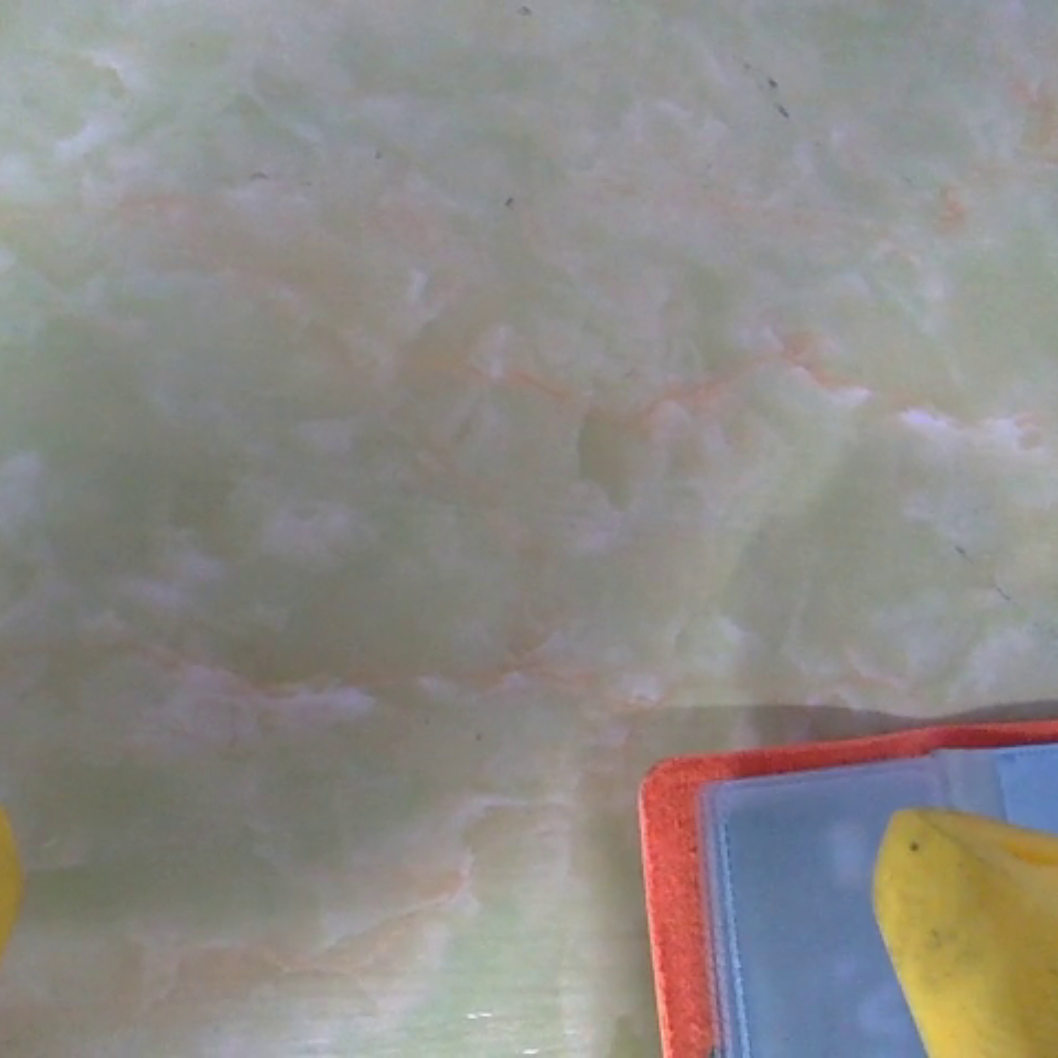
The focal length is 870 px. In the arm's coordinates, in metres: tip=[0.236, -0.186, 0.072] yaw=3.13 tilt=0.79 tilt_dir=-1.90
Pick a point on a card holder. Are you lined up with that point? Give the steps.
Card holder: pixel (803, 975)
Going straight down, the gripper lands at: (342, 772)
Error right in the image ≈ 0.083 m
Error up in the image ≈ -0.035 m
Image right, in the arm's axes = (cos(yaw), sin(yaw)) = (cos(3.13), sin(3.13)) = (-1.000, 0.012)
Image up, in the arm's axes = (-sin(yaw), cos(yaw)) = (-0.012, -1.000)
Move = error right × image right + error up × image up = 0.083 × (-1.000, 0.012) + (-0.035) × (-0.012, -1.000) = (-0.083, 0.036) m
Target = tip + move = (0.236, -0.186) + (-0.083, 0.036) = (0.153, -0.150) m
Length of the move = √((-0.083)² + 0.036²) = 0.090 m
Lined up (within 0.02 m)? 0.090 ≥ 0.02, so no
